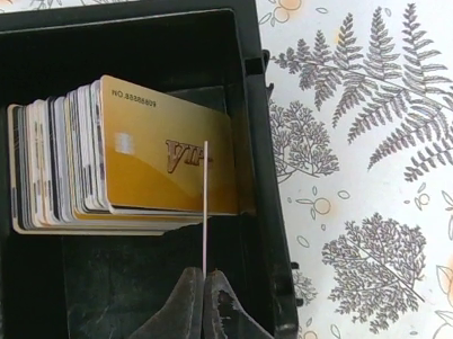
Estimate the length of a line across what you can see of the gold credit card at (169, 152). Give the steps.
True size ≈ 5.1 cm
Edges: (169, 96), (169, 210)
Apparent size = 210 - 96 = 114 px
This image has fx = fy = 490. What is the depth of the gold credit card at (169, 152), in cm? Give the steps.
Depth = focal length × true size / apparent size = 490 × 5.1 / 114 = 21.9 cm
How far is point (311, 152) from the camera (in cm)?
27.4
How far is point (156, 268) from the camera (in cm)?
26.4
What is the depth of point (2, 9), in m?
0.28
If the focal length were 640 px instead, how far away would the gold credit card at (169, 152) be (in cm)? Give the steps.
Depth = focal length × true size / apparent size = 640 × 5.1 / 114 = 28.6 cm
